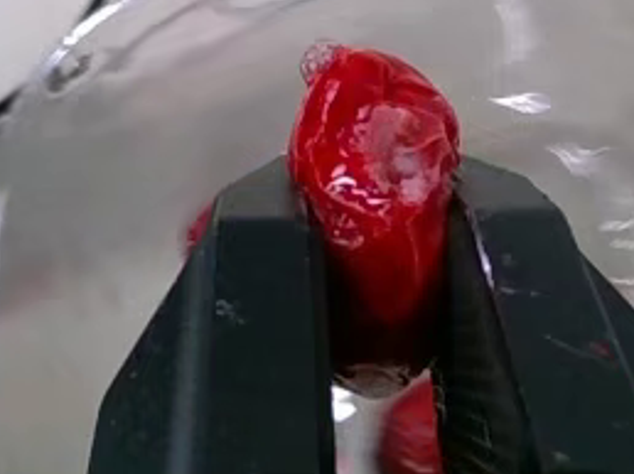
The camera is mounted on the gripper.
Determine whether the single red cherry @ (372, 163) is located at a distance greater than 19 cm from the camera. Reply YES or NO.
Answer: NO.
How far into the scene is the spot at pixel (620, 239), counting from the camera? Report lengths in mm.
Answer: About 238 mm.
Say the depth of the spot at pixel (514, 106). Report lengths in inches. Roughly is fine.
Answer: About 10 in.
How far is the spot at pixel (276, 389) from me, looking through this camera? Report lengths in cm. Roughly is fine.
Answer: About 6 cm.
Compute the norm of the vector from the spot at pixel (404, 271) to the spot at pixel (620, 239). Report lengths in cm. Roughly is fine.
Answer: About 17 cm.
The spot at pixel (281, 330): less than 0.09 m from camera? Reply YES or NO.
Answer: YES.
